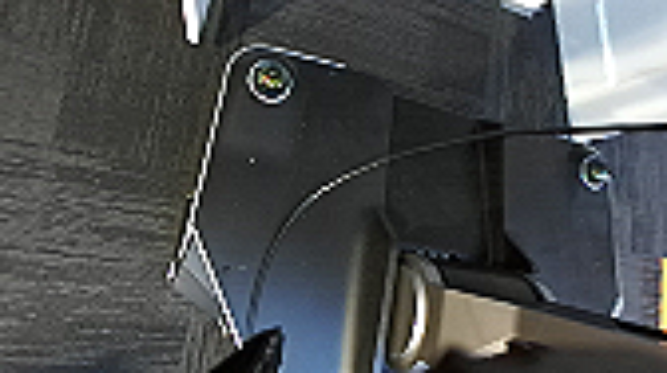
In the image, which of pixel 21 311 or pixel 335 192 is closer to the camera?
pixel 335 192

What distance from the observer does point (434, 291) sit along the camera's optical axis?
35.5cm

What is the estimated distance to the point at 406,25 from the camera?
0.826 meters

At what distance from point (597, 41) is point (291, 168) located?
2.323 feet

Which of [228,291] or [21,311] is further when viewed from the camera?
[21,311]

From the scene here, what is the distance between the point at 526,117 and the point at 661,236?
1.834 ft

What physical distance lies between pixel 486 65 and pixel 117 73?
826mm

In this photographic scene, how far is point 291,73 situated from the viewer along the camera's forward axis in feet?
1.506

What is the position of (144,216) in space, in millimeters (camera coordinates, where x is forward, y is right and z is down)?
(666, -345, 37)

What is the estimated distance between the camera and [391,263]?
40.9 centimetres

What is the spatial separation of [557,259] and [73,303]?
81.9 cm

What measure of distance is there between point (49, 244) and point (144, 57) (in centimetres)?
37.9

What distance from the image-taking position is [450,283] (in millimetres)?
375

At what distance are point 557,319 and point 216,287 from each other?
12.46 inches

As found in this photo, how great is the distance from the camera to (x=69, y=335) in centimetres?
63.3

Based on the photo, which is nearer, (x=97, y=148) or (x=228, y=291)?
(x=228, y=291)

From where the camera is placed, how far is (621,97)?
661 millimetres

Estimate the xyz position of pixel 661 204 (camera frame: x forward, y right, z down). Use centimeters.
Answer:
(101.9, 95.9, 2.3)

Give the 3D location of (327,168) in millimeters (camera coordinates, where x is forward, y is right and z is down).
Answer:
(452, -1, -35)

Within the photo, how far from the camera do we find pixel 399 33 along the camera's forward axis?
2.692ft

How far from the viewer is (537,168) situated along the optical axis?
1.855ft
